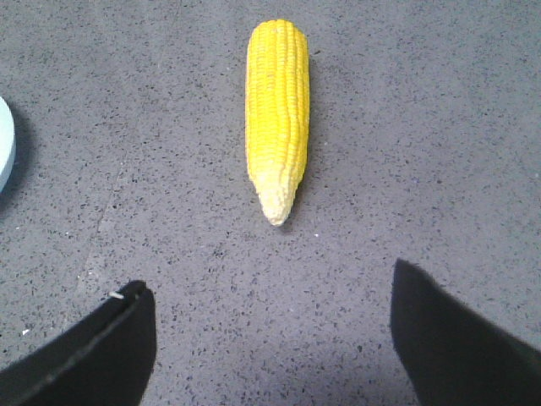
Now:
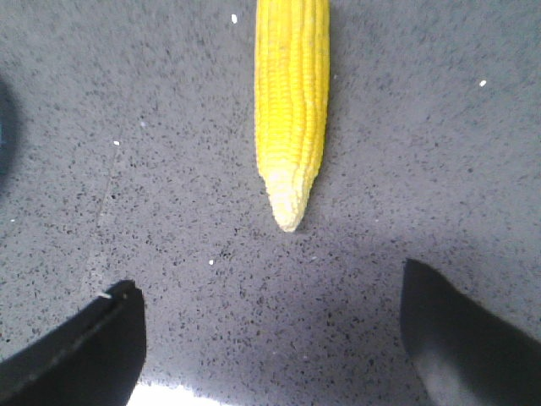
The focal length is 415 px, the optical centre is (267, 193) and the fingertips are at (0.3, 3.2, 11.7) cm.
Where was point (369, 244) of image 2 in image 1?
[352, 243]
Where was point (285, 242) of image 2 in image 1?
[274, 242]
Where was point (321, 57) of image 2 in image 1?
[302, 86]
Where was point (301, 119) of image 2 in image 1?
[286, 128]
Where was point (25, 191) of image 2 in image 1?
[32, 203]
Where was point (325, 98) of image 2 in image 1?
[306, 117]
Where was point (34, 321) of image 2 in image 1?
[28, 317]
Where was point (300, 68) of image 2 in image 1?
[284, 91]
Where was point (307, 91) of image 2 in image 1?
[291, 108]
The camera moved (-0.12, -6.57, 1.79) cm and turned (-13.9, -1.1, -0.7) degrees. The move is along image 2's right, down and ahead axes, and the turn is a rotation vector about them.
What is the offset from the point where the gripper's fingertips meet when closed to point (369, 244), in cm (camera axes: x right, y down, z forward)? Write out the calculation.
In image 1: (352, 243)
Lens distortion: small
With the camera's turn undone = (352, 243) rotated by (13.9, 1.1, 0.7) degrees = (360, 143)
Disparity in y = 143 − 244 = -101 px
Pixels from centre = 143 − 193 = -50 px
Depth = (focal length × move down − pixels from centre × move ahead) / disparity = (415 × (-6.57) − (-50) × 1.79) / (-101) = (-2726.55 − (-89.5)) / (-101) = -2637.05 / (-101) = 26.1 cm
Right of the camera = (x − centre x) × depth / focal length = (369 − 267) × 26.1 / 415 = 6.4 cm
Down from the camera = (y − centre y) × depth / focal length = (244 − 193) × 26.1 / 415 = 3.2 cm
From the fingertips = (right, down, depth) − fingertips = (6.4, 3.2, 26.1) − (0.3, 3.2, 11.7) = (6.1, 0.0, 14.4) cm
Would the fingertips close on that exact spot? no
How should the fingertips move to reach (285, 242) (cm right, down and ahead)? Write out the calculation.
In image 1: (274, 242)
Lens distortion: small
With the camera's turn undone = (274, 242) rotated by (13.9, 1.1, 0.7) degrees = (282, 141)
Disparity in y = 141 − 242 = -101 px
Pixels from centre = 141 − 193 = -52 px
Depth = (focal length × move down − pixels from centre × move ahead) / disparity = (415 × (-6.57) − (-52) × 1.79) / (-101) = (-2726.55 − (-93.08)) / (-101) = -2633.47 / (-101) = 26.1 cm
Right of the camera = (x − centre x) × depth / focal length = (285 − 267) × 26.1 / 415 = 1.1 cm
Down from the camera = (y − centre y) × depth / focal length = (242 − 193) × 26.1 / 415 = 3.1 cm
From the fingertips = (right, down, depth) − fingertips = (1.1, 3.1, 26.1) − (0.3, 3.2, 11.7) = (0.8, -0.1, 14.4) cm
Would the fingertips close on that exact spot? no
